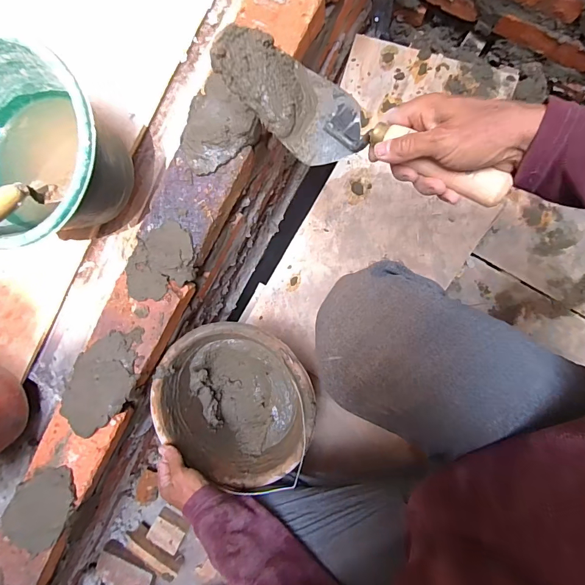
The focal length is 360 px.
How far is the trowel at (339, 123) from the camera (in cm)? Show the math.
Opposite edges: (212, 43), (492, 206)
Actual span: about 32.0 cm
Apparent span = sqrt((492 - 212)^2 + (206 - 43)^2) = 324 px
Depth = focal length * actual span / apparent span = 360 * 32.0 / 324 = 35.6 cm
